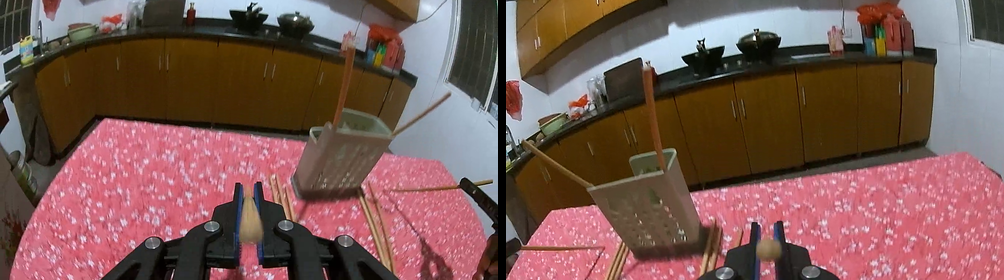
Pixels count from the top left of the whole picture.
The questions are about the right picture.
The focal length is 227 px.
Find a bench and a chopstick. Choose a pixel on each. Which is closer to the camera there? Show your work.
Bench: at (896, 228), depth ≈ 29.0 cm
Chopstick: at (768, 249), depth ≈ 9.1 cm
Comparison: 9.1 < 29.0
Closer to the camera: chopstick
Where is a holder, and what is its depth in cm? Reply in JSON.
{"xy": [646, 201], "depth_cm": 25.0}
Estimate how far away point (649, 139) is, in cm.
134.9
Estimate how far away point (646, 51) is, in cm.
151.7
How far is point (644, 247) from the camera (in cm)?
29.4
